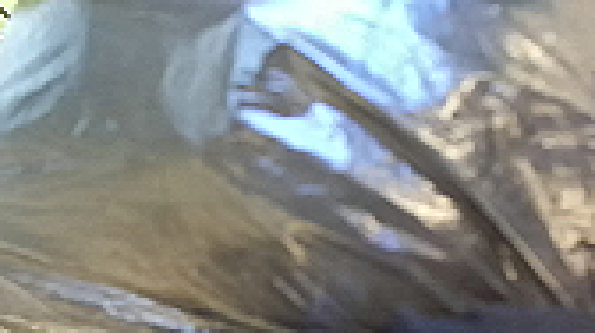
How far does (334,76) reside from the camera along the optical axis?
13.4 centimetres

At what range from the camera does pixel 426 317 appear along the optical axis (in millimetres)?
133

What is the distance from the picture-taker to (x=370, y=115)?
13.4cm
